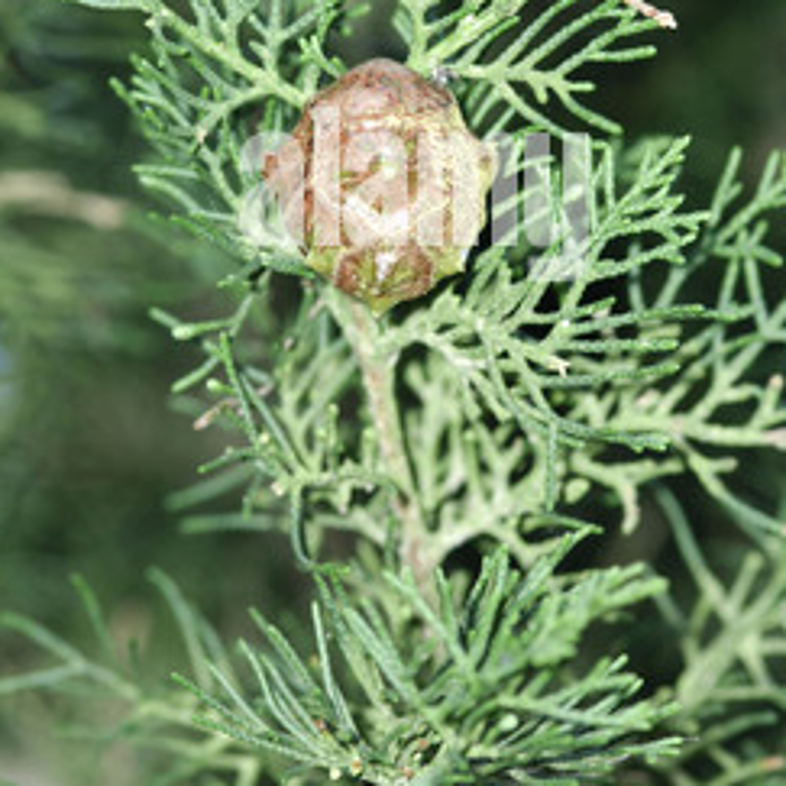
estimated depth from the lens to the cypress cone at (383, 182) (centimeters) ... 27
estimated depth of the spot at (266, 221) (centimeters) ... 29
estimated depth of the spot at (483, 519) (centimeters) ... 31
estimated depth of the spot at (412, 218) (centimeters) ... 28
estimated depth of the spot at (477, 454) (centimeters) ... 33
